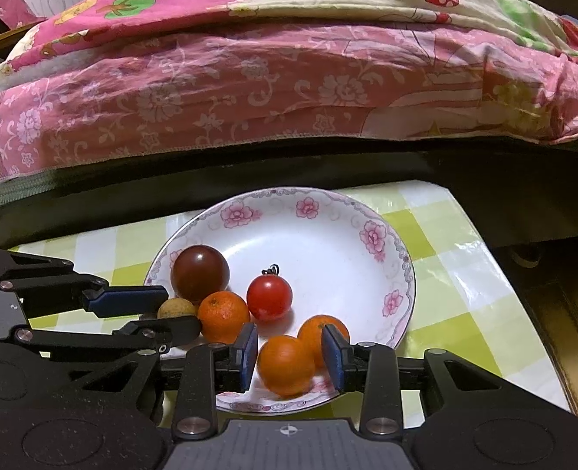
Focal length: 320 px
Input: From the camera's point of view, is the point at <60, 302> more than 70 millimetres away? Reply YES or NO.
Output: YES
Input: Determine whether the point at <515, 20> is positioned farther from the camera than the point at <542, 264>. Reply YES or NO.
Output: NO
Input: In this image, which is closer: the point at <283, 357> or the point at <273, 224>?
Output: the point at <283, 357>
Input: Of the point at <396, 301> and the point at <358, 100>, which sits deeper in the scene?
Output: the point at <358, 100>
